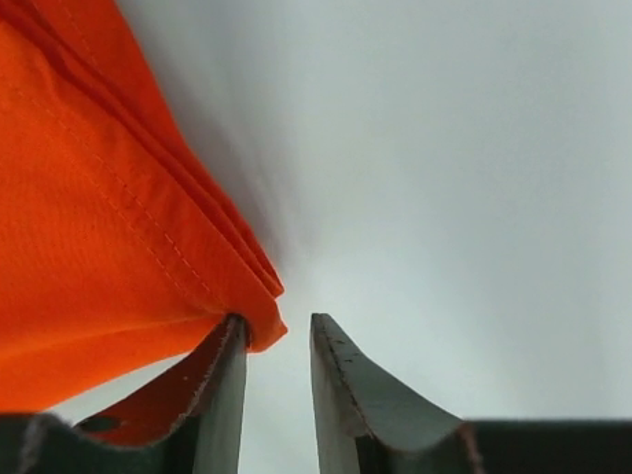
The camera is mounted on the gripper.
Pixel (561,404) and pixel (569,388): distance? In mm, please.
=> 11 millimetres
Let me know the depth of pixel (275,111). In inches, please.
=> 5.6 inches
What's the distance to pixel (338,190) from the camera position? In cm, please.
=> 15.8 centimetres
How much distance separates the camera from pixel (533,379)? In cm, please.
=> 21.6 centimetres
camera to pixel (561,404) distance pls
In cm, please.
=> 22.7 centimetres
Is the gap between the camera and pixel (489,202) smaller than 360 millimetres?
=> yes
